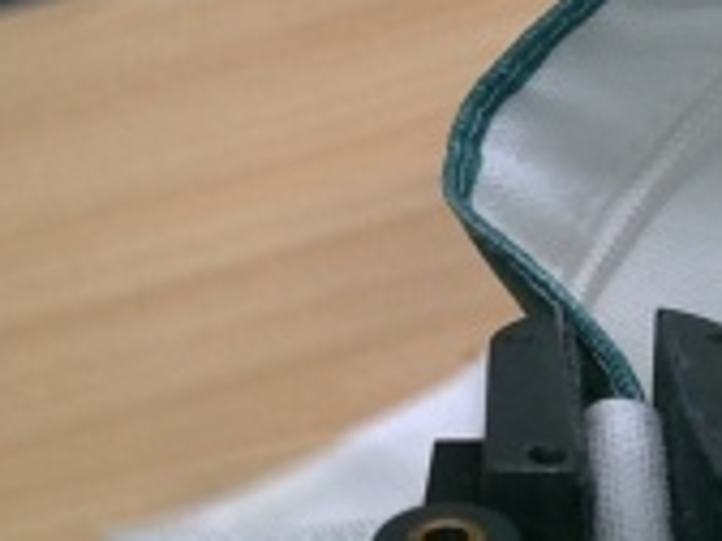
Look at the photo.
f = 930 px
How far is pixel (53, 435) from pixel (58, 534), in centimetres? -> 2.5 cm
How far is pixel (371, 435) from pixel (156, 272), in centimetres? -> 7.8 cm
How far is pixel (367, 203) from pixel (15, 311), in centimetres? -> 9.3 cm
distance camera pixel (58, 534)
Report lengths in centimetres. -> 20.8 cm
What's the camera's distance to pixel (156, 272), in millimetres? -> 248 mm
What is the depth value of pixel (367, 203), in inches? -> 9.7 in
